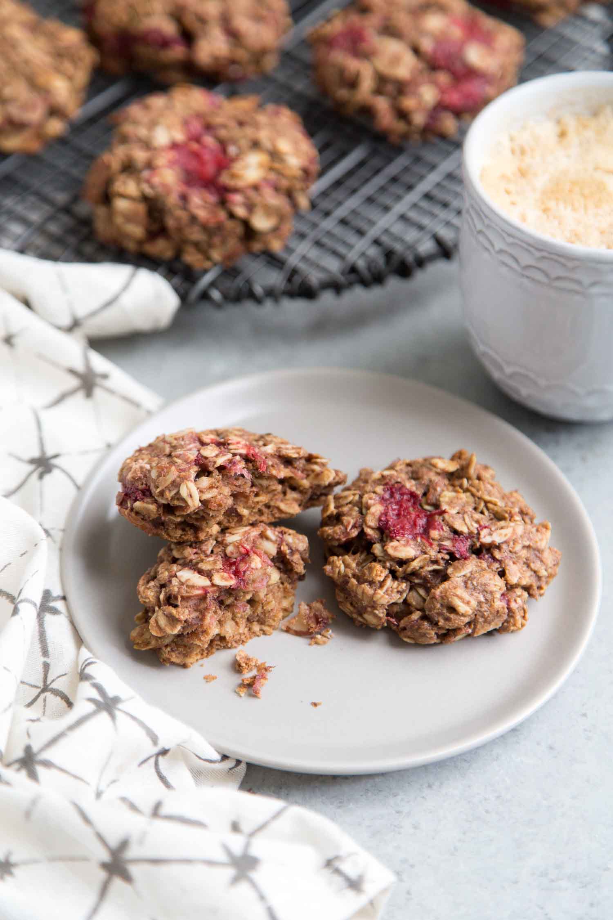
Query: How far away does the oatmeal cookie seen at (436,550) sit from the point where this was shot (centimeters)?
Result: 53 cm
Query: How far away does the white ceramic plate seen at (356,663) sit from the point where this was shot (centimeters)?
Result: 54 cm
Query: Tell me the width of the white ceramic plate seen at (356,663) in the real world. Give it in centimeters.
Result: 20 cm
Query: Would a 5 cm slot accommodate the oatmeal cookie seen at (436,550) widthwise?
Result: no
